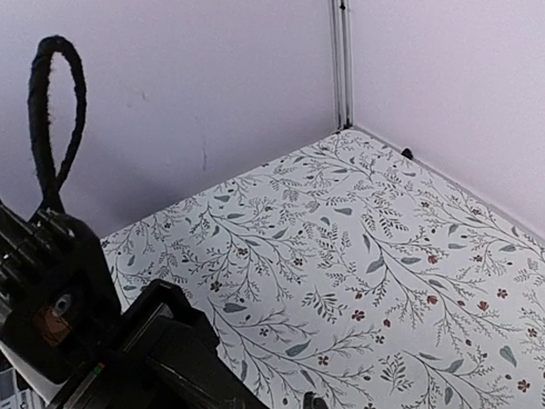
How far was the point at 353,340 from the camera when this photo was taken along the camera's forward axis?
1.449 ft

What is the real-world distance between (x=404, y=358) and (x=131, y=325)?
0.368 metres

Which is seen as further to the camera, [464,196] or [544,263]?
[464,196]

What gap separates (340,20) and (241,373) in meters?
0.704

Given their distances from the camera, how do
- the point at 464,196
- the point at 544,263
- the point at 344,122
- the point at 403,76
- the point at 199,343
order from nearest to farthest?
1. the point at 199,343
2. the point at 544,263
3. the point at 464,196
4. the point at 403,76
5. the point at 344,122

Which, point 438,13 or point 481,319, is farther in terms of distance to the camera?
point 438,13

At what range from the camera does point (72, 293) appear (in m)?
0.088

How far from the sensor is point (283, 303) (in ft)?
1.638

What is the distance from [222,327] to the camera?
1.580ft

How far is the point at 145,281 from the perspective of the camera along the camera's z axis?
1.836 ft

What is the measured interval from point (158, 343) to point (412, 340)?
1.263 ft

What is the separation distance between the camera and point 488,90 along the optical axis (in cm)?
52.9

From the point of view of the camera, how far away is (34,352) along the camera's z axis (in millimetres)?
79

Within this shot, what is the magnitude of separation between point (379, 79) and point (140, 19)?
485mm

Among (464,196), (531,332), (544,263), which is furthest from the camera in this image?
(464,196)

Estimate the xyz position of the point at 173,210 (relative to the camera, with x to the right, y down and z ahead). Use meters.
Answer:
(-0.185, 0.011, 0.692)

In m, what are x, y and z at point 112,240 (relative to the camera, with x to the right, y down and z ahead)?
(-0.293, 0.064, 0.650)

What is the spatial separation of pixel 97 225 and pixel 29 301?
70.5cm

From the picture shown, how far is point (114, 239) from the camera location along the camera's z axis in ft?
2.138

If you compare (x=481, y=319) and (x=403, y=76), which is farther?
(x=403, y=76)

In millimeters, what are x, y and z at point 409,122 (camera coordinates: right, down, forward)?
(279, -168, 730)

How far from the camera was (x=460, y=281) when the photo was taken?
0.484 meters

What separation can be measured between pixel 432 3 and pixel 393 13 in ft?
0.314
